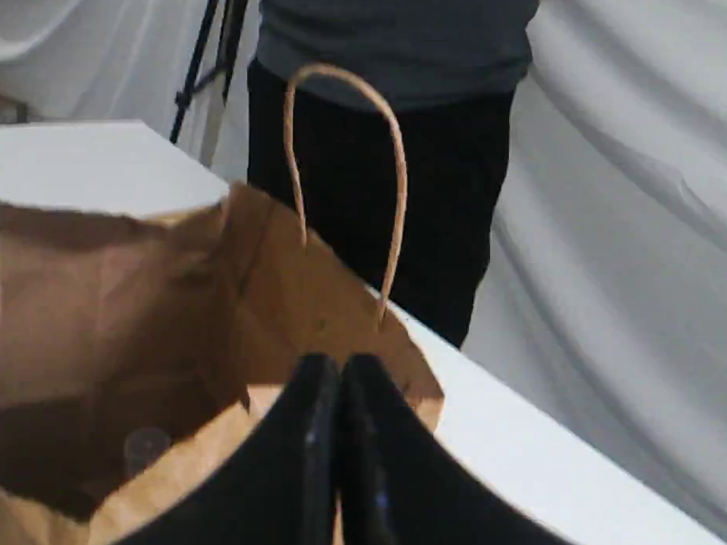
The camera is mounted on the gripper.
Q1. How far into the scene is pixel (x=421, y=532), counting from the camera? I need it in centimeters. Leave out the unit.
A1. 6.6

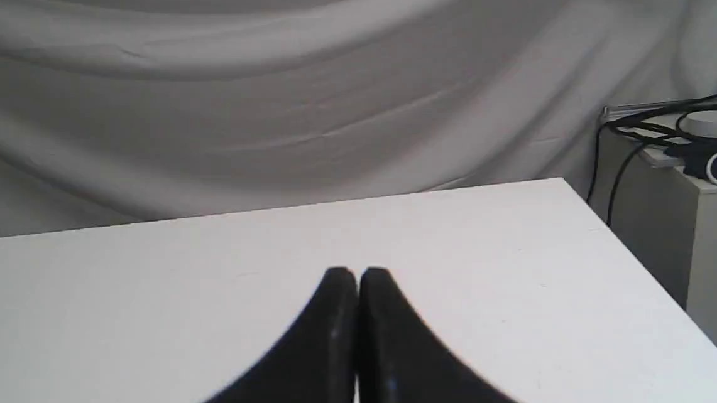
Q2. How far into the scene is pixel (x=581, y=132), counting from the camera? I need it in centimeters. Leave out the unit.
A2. 112.1

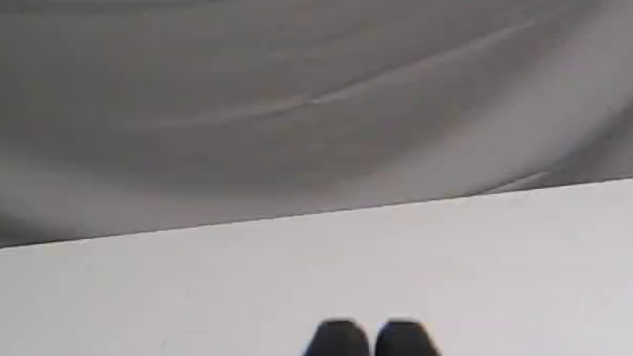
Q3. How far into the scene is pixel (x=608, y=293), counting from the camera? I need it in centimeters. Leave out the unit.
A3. 56.9

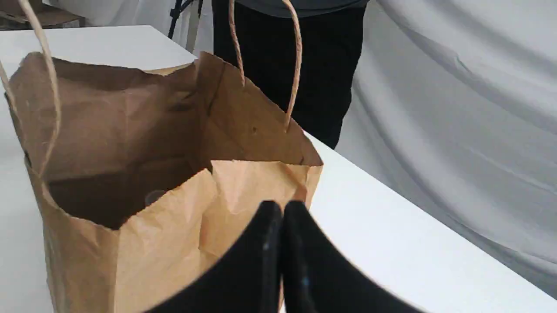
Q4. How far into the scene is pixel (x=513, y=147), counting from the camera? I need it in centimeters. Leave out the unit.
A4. 100.9

